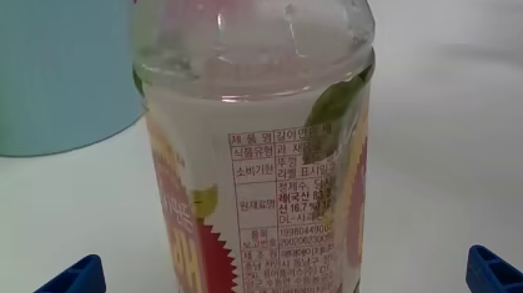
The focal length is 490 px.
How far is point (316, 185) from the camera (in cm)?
12.9
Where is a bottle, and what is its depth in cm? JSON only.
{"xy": [254, 61], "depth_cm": 11.2}
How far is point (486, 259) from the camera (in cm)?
14.5
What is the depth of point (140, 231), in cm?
28.9
